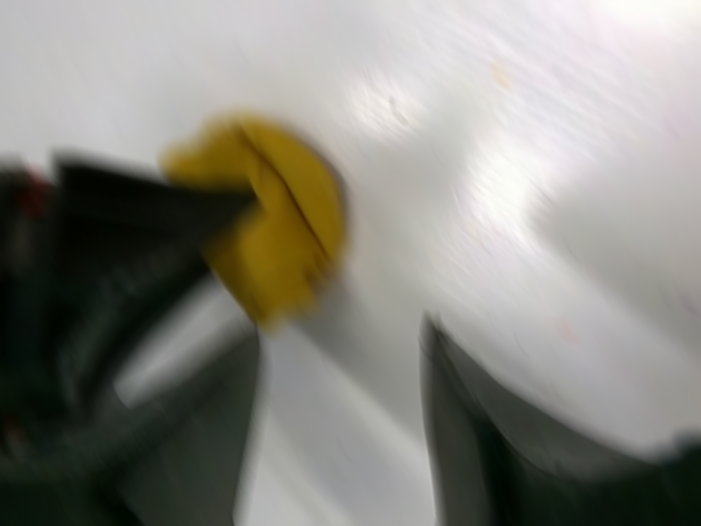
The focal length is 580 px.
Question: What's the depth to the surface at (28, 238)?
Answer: approx. 20.5 cm

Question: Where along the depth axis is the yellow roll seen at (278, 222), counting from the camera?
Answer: approx. 25.0 cm

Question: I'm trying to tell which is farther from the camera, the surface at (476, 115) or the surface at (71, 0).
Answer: the surface at (71, 0)

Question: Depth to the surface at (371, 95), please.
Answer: approx. 23.5 cm

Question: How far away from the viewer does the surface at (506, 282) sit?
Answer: approx. 21.7 cm

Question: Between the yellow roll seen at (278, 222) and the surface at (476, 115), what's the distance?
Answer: approx. 9.3 cm

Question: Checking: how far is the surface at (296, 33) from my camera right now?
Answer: approx. 25.0 cm

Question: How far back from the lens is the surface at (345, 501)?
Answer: approx. 29.8 cm

